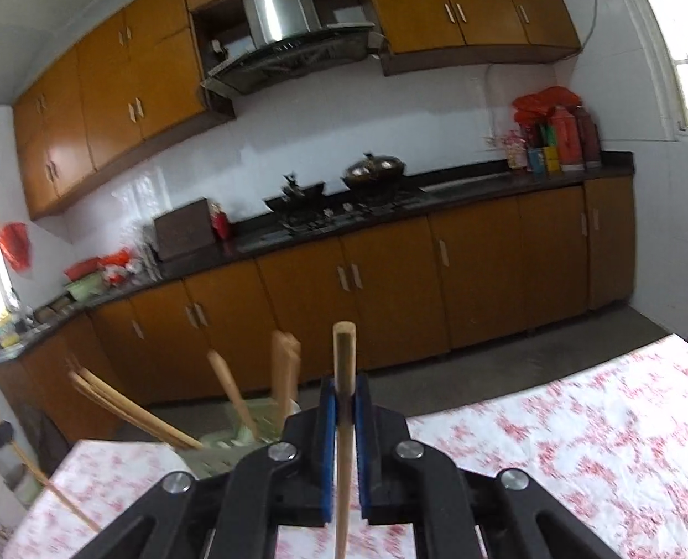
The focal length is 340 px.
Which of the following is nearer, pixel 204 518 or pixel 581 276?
pixel 204 518

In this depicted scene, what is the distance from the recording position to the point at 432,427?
1.353 feet

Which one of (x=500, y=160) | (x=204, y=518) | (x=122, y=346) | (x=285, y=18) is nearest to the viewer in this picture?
(x=204, y=518)

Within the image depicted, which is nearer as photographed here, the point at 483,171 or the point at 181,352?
the point at 181,352

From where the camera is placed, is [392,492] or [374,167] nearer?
[392,492]

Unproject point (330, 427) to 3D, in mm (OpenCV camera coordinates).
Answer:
(-4, 42, 90)

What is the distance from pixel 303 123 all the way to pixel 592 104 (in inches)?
65.71

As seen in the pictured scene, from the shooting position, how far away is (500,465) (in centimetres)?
31.9

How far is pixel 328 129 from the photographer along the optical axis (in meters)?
1.769

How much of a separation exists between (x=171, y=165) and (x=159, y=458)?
1.901 meters

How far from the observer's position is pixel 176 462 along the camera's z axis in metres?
0.435

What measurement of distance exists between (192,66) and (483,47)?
1.425 metres

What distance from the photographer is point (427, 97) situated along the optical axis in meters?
1.684

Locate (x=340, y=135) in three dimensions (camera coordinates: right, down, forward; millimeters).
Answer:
(-17, -802, 1778)

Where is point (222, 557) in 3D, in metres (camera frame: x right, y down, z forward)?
(-0.022, 0.049, 0.043)

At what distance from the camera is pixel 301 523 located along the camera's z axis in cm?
6.2

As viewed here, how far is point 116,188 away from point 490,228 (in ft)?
7.531

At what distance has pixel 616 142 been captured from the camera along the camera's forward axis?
1257 mm

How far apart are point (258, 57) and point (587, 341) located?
6.683 feet

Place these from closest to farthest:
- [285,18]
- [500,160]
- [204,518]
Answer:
[204,518] → [285,18] → [500,160]

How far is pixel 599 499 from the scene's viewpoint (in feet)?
0.718

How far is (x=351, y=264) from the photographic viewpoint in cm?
141.5

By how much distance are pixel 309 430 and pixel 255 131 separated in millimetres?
1983
